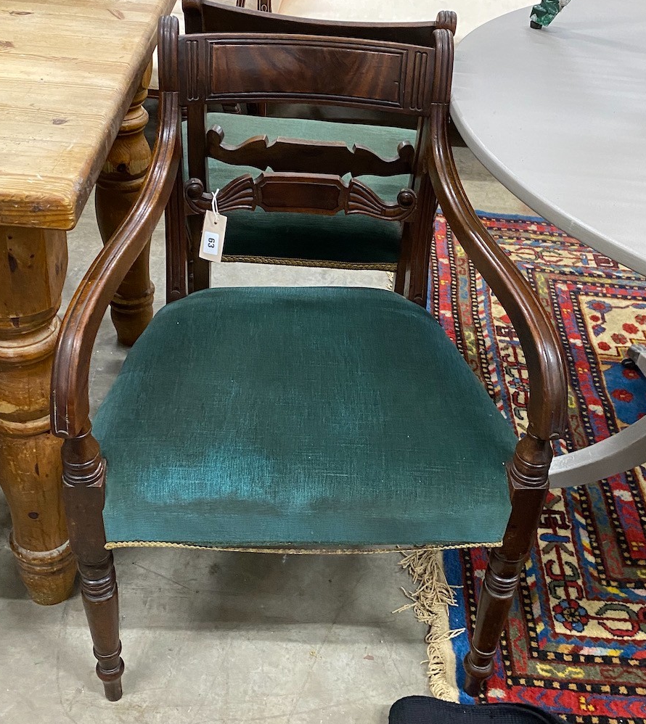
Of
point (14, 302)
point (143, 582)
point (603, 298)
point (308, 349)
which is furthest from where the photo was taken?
point (603, 298)

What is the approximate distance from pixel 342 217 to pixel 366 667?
2.65 ft

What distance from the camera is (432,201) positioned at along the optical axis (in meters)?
1.28

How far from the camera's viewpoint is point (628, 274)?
2.35 m

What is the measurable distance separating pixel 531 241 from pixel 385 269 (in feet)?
3.52

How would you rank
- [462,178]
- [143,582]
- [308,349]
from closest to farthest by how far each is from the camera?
[308,349], [143,582], [462,178]

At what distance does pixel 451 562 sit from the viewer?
1455mm

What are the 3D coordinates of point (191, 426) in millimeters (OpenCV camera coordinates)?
(-173, 85, 1011)

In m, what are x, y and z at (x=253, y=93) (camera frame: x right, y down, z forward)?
(-0.11, -0.41, 1.19)

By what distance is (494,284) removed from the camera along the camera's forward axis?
1.03 metres

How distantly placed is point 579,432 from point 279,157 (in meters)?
0.98

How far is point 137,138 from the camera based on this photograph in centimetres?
161

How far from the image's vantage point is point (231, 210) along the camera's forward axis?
123cm

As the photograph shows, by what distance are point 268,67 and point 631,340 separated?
52.3 inches

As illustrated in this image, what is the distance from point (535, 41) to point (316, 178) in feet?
2.15

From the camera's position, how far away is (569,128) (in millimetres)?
1218

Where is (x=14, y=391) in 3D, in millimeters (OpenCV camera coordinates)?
(-427, 41, 1068)

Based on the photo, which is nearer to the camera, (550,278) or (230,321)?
(230,321)

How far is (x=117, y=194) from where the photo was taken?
1.64m

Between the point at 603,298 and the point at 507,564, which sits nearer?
the point at 507,564

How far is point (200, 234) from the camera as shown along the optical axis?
1.33 meters

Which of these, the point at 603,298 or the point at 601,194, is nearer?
the point at 601,194

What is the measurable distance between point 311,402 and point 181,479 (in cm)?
22
